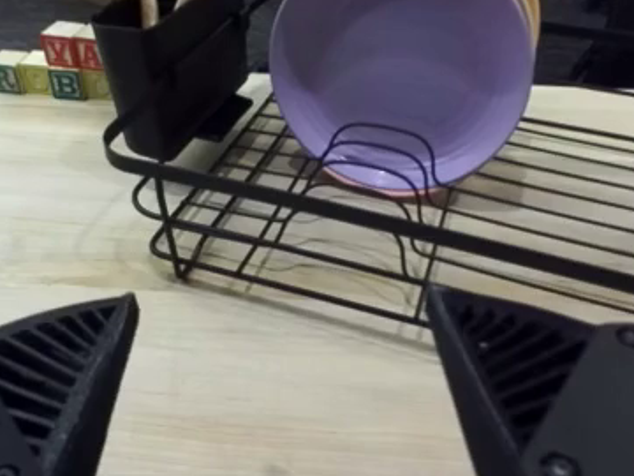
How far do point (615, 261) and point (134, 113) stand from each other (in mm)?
331

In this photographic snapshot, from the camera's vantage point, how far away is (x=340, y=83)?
0.470 m

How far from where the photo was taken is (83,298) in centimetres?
39.3

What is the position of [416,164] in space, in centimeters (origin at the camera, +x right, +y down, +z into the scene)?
(7.2, -5.3, 47.5)

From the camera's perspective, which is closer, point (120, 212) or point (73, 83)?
point (120, 212)

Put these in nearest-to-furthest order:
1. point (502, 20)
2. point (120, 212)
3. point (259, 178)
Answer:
point (502, 20), point (120, 212), point (259, 178)

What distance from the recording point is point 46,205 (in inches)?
18.26

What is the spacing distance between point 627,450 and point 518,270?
328mm

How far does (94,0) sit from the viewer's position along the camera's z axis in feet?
10.235

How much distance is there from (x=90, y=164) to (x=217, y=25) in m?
0.150

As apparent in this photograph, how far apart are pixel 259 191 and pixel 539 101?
38.7 cm

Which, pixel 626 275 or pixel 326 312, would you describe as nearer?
pixel 626 275

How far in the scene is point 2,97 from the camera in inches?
23.07

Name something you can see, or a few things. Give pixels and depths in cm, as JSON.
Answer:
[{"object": "rack", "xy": [444, 235], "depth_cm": 31.2}]

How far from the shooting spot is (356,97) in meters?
0.471

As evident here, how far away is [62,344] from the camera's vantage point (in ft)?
0.502

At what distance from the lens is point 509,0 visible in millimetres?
390

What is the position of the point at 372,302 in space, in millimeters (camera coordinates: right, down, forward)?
(34, 40, 404)
